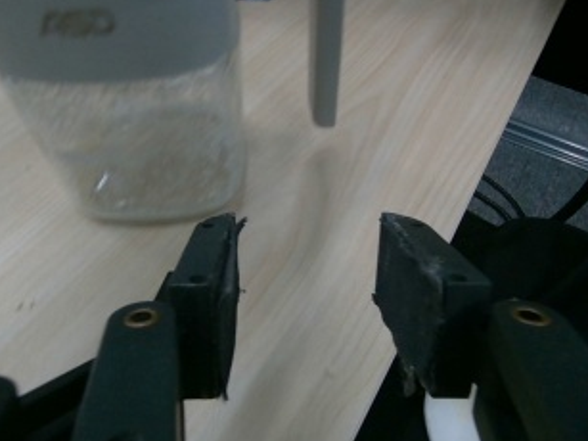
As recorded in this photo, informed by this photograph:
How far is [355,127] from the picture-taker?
0.662ft

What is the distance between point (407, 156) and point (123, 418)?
0.170 metres

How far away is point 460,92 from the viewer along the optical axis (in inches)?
8.76

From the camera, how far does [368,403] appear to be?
0.429ft

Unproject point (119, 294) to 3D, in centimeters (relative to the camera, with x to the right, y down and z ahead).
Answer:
(-6.2, 2.6, 14.5)

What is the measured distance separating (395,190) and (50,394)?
149 mm

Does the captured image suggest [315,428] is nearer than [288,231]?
Yes

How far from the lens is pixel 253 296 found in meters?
0.148

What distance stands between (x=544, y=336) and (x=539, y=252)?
23.8 centimetres

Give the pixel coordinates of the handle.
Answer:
(326, 54)

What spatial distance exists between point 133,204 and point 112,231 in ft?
0.045

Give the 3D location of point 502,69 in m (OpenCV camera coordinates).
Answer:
(0.117, -0.085, 0.237)

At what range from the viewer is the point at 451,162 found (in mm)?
192

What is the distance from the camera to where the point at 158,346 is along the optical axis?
6.1 cm

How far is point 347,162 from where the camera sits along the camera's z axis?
0.188 meters

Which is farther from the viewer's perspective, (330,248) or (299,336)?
(330,248)

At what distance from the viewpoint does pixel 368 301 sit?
150mm

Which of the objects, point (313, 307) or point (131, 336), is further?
point (313, 307)
